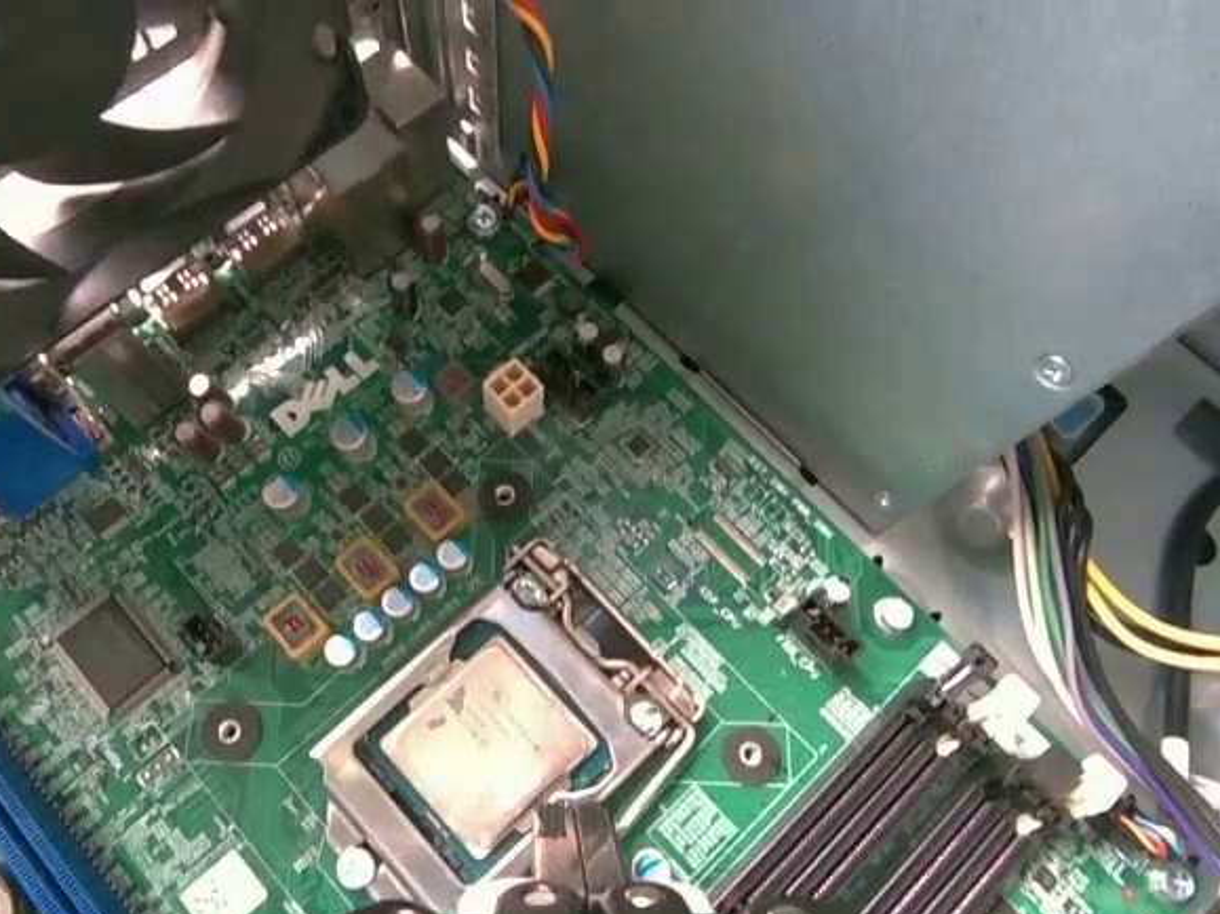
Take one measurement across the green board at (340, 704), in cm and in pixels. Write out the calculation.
True span ≈ 16.0 cm
Opposite edges: (129, 902), (687, 379)
Span in the image = √((687 - 129)² + (902 - 379)²) = 765 px
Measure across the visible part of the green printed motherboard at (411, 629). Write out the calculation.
True span ≈ 16.2 cm
Opposite edges: (133, 913), (676, 360)
Span in the image = √((676 - 133)² + (913 - 360)²) = 775 px
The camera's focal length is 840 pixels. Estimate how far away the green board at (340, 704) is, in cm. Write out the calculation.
Distance from the camera = focal length × true span / span in the image = 840 × 16.0 / 765 = 17.6 cm
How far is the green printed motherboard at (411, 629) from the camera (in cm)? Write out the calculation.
Distance from the camera = focal length × true span / span in the image = 840 × 16.2 / 775 = 17.6 cm
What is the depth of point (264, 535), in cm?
18.1
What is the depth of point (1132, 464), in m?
0.202
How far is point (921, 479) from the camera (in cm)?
16.6
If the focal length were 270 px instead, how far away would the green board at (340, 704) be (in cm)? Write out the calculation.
Distance from the camera = focal length × true span / span in the image = 270 × 16.0 / 765 = 5.6 cm
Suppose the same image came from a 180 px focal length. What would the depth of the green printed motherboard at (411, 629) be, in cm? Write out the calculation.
Distance from the camera = focal length × true span / span in the image = 180 × 16.2 / 775 = 3.8 cm
